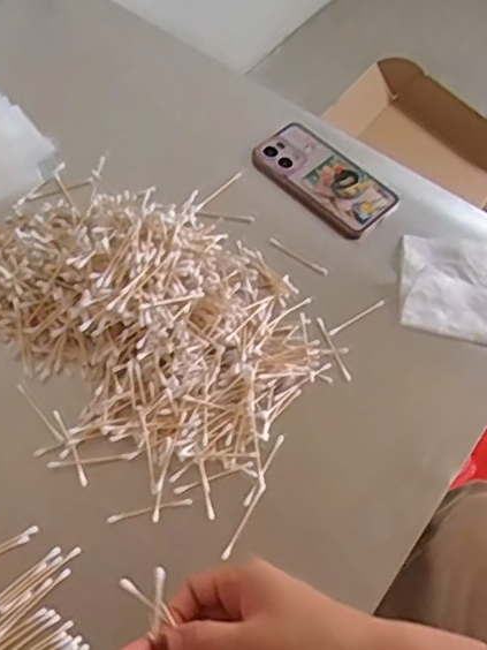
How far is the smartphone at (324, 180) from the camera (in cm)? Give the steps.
Edges: (269, 136), (378, 222)
Actual span across the line of sight ≈ 15.6 cm
Span in pixels = √((378 − 269)² + (222 − 136)²) = 139 px
Focal length ≈ 710 px
Depth = focal length × actual span / span in pixels = 710 × 15.6 / 139 = 79.7 cm
